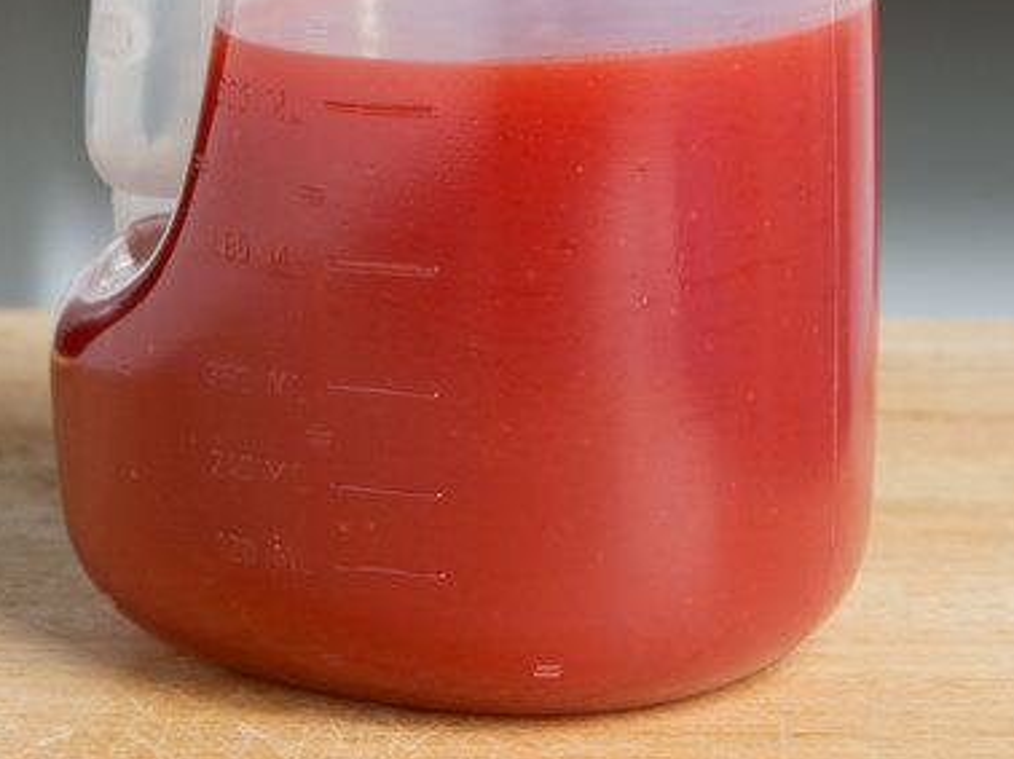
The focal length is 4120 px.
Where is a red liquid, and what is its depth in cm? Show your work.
Pixel: (489, 363)
Endpoints: (63, 484), (867, 258)
Apparent span = √((867 - 63)² + (484 - 258)²) = 835 px
True span ≈ 12.5 cm
Depth = focal length × true span / apparent span = 4120 × 12.5 / 835 = 61.7 cm
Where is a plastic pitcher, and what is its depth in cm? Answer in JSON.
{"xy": [494, 30], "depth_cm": 60.5}
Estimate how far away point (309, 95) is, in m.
0.612
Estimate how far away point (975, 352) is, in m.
0.794
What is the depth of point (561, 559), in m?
0.616
